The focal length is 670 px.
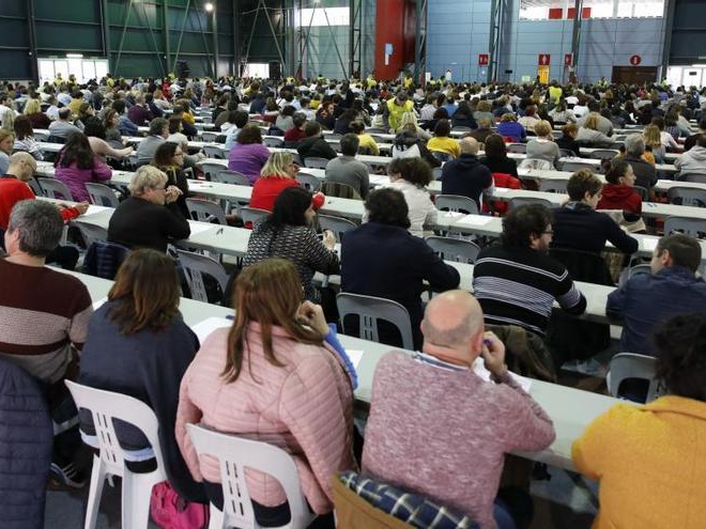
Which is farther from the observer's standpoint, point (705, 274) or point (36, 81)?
point (36, 81)

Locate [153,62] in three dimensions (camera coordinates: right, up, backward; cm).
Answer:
(-811, 822, -2737)

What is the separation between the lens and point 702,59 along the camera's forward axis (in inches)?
950

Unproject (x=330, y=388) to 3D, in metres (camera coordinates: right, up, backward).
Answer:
(-0.07, -0.37, -2.03)

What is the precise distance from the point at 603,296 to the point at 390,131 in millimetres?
9249

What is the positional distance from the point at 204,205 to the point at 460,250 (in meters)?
2.25

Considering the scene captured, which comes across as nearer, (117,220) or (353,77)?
(117,220)

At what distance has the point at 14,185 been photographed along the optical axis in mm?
4715

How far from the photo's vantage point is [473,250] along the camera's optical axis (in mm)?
4288

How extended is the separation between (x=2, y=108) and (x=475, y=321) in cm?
1158

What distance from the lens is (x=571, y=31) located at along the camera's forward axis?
25424 mm

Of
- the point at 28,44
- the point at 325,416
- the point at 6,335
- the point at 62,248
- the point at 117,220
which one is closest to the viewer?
the point at 325,416

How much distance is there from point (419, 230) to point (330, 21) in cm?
2611

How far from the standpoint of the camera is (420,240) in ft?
11.1

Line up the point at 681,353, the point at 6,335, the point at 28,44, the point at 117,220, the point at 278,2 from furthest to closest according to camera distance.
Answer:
the point at 278,2
the point at 28,44
the point at 117,220
the point at 6,335
the point at 681,353

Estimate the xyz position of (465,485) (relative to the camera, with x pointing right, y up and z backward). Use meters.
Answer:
(0.29, -0.57, -1.73)

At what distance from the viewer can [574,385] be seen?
12.9ft

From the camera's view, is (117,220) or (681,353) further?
(117,220)

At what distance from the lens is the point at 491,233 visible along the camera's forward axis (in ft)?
15.9

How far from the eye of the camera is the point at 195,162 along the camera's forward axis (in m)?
7.97

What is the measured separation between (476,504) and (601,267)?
97.0 inches

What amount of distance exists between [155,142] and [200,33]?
23.4 m

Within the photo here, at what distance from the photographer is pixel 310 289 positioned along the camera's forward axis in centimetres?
375
